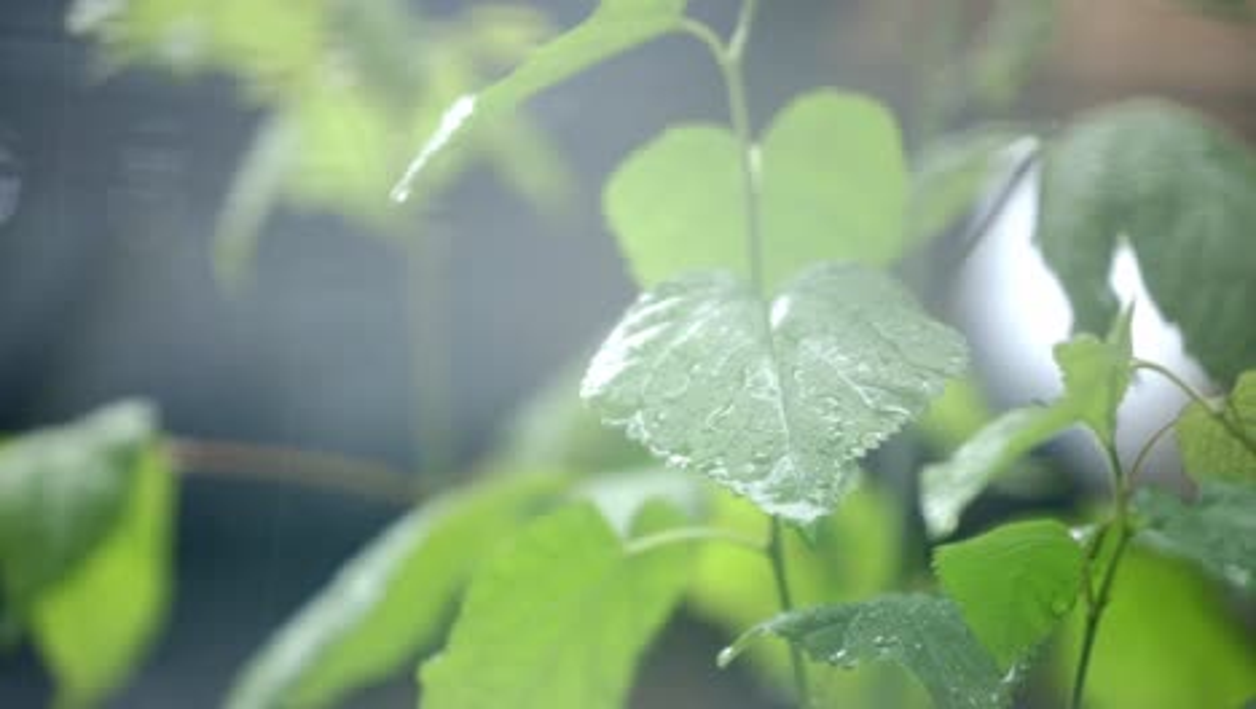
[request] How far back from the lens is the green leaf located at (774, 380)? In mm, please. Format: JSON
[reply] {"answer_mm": 425}
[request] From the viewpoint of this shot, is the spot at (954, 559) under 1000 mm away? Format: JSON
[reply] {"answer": true}
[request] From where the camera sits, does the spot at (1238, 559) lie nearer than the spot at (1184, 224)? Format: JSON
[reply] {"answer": true}
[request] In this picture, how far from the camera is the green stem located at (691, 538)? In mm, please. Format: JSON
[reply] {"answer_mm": 518}
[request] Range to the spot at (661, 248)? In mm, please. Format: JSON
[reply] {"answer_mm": 517}
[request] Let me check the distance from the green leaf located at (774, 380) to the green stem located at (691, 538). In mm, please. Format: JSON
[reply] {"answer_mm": 102}
